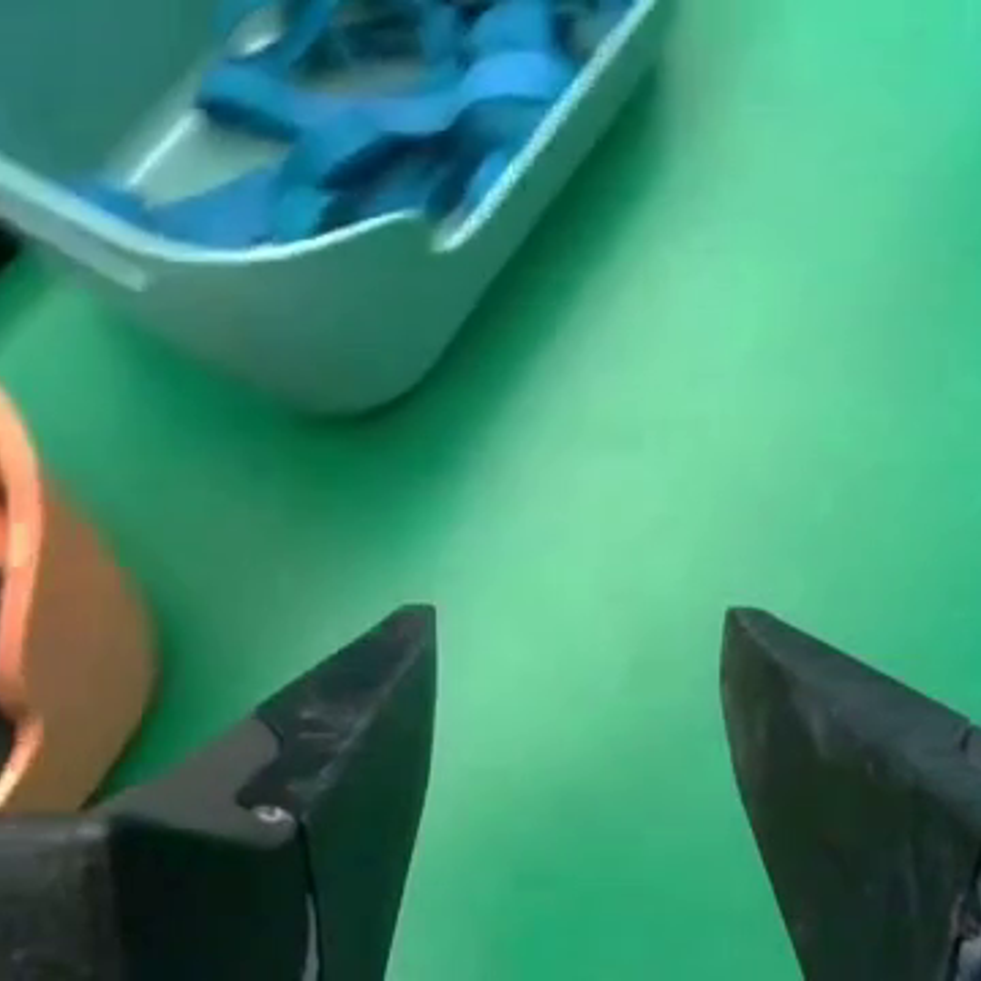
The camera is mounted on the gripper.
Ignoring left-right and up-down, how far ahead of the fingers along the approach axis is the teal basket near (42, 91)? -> 0.238 meters.
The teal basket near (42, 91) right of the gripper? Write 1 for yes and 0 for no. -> 0
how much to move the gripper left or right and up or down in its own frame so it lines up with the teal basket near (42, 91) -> Left by 0.162 meters; up by 0.086 meters.
